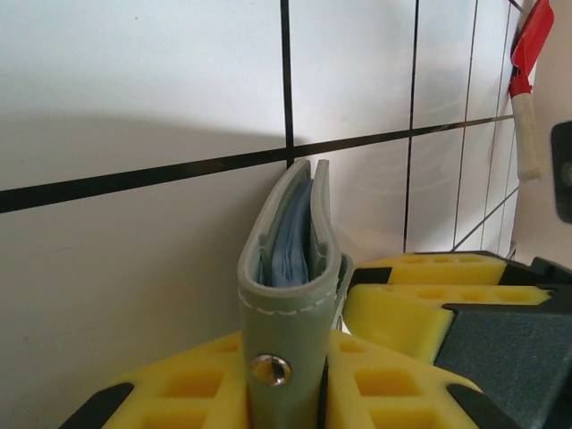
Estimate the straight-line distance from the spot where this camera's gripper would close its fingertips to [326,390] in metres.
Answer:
0.027

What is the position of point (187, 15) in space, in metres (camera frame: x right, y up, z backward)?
(-0.023, 0.048, -0.084)

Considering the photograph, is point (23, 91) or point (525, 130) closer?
point (23, 91)

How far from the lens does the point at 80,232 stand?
0.074 m

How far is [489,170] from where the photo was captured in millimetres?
345

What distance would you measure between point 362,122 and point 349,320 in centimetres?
8.2

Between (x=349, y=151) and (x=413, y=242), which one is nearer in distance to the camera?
(x=349, y=151)

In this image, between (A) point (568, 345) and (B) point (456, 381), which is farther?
(A) point (568, 345)

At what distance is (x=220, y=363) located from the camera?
7.1 centimetres

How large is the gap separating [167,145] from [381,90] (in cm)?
11.0

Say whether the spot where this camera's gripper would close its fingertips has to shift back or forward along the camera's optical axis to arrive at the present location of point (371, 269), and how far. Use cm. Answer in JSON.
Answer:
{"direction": "forward", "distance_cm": 5.9}

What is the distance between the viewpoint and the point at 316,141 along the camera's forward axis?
13.0 cm

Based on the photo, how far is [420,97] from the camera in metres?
0.194

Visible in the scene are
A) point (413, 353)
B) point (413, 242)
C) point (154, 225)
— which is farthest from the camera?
point (413, 242)

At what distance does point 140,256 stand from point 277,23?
0.257ft

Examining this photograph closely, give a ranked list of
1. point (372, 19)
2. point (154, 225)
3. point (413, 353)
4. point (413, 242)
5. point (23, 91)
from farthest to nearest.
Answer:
point (413, 242), point (372, 19), point (413, 353), point (154, 225), point (23, 91)

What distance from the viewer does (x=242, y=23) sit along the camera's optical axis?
0.317ft

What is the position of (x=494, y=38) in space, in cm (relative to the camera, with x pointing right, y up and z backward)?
(17.2, 14.6, -28.7)

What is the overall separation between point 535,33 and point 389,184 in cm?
30.9

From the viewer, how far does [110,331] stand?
0.082 m

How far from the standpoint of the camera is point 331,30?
12.6cm

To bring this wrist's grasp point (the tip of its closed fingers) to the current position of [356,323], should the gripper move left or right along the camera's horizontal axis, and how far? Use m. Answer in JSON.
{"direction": "right", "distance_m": 0.024}

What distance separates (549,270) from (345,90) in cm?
11.3

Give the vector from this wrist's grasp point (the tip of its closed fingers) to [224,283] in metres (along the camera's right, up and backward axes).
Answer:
(-0.019, 0.014, -0.013)

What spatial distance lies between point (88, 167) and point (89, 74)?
0.019 m

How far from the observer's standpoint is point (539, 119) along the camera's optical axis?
19.58 inches

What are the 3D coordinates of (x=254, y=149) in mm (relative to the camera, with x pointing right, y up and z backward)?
(-9, 20, -107)
